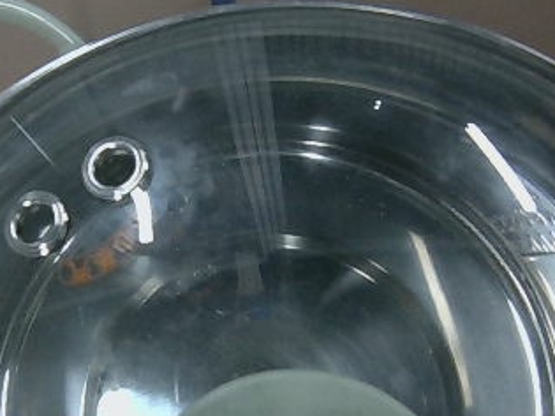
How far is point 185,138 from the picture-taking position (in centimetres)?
23.1

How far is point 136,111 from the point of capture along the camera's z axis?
8.51 inches

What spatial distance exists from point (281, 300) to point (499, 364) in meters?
0.076

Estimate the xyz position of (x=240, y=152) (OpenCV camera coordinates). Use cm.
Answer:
(-1.1, -1.6, 24.3)

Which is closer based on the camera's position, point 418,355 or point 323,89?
point 323,89

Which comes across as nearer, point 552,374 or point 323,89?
point 323,89

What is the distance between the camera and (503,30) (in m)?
0.340

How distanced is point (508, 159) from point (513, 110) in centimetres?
1.8

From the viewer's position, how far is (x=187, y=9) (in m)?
0.340

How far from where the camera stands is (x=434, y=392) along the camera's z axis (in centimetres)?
28.7

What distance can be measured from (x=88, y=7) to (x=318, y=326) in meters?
0.161

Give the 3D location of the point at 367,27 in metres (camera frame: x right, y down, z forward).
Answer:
(0.022, -0.044, 0.203)

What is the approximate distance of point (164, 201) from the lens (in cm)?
24.8

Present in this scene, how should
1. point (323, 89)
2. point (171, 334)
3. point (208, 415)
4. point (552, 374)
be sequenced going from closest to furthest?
point (208, 415) → point (323, 89) → point (552, 374) → point (171, 334)

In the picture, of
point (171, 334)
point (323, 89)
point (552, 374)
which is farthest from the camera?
point (171, 334)

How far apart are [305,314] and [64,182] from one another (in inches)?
4.19

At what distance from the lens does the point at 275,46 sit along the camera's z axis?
210mm

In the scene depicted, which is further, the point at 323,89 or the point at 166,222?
the point at 166,222

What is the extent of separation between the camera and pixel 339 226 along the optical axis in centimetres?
27.4

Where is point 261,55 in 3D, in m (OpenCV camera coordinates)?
(-0.004, -0.039, 0.213)

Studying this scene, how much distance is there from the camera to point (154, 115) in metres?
0.220

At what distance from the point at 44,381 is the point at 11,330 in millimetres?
25
